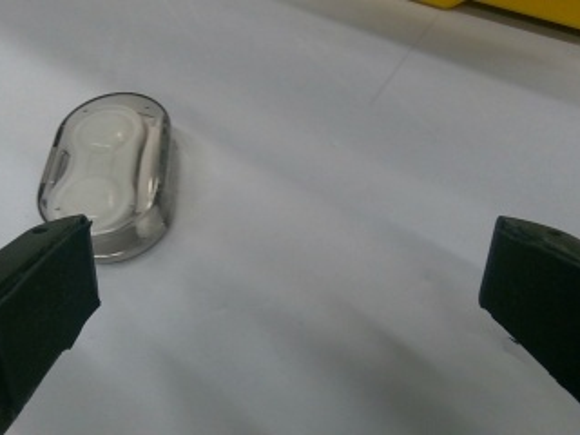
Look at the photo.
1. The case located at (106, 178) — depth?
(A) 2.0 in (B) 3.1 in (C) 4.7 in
(C)
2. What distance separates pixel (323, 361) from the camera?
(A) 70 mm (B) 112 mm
(B)
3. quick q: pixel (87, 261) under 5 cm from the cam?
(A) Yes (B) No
(B)
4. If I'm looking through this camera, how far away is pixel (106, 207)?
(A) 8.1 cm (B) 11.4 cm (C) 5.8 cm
(B)
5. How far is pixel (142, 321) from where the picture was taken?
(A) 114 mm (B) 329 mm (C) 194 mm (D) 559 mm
(A)
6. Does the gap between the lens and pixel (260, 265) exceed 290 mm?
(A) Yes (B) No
(B)
